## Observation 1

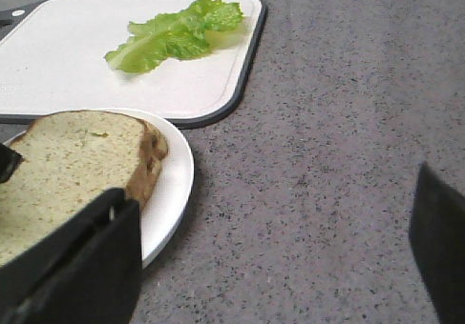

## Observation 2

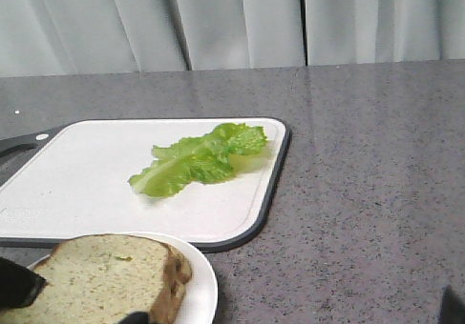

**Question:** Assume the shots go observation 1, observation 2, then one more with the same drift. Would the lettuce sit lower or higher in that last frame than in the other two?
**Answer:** lower

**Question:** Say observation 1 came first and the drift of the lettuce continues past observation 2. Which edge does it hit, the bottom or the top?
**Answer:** the bottom

